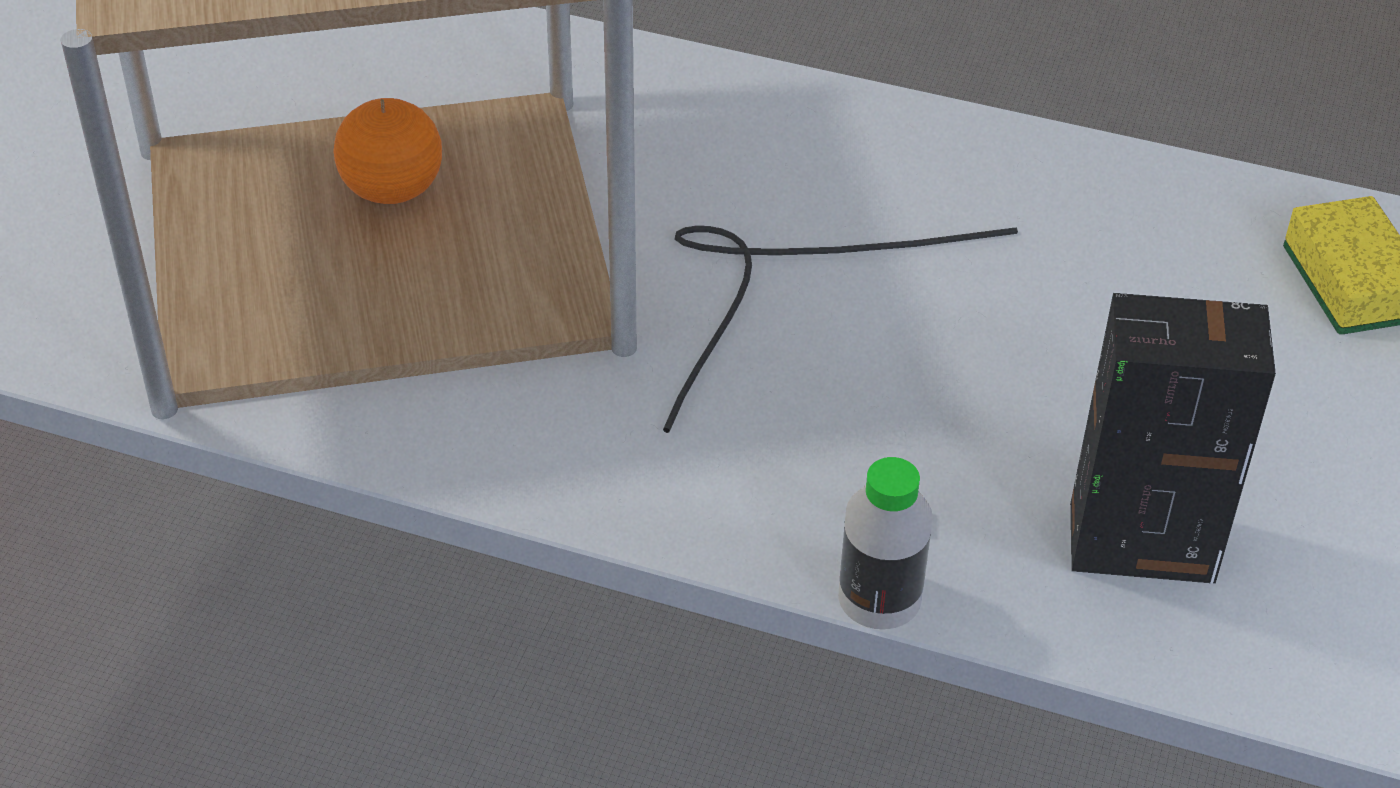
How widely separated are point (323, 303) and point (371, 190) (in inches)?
3.60

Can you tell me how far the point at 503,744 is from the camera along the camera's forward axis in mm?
2190

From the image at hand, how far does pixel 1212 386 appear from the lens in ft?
3.944

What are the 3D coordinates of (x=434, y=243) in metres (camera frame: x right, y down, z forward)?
(-0.184, -0.104, 1.508)

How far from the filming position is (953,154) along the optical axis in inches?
63.06

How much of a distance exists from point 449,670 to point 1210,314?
121.3cm

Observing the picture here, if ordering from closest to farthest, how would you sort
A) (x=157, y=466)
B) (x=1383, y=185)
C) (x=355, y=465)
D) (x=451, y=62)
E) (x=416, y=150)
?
(x=355, y=465) < (x=416, y=150) < (x=451, y=62) < (x=157, y=466) < (x=1383, y=185)

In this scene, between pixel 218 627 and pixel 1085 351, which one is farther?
pixel 218 627

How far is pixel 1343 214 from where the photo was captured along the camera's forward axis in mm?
1505

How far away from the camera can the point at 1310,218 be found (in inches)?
59.10

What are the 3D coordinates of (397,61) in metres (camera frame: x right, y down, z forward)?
(-0.232, -0.255, 1.671)

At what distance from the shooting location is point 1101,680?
127.0 cm

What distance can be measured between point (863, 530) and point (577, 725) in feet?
3.350

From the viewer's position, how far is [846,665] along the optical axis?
2264 millimetres

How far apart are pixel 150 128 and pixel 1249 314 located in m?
0.797

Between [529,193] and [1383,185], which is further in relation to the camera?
[1383,185]

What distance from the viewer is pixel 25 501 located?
240.7 centimetres
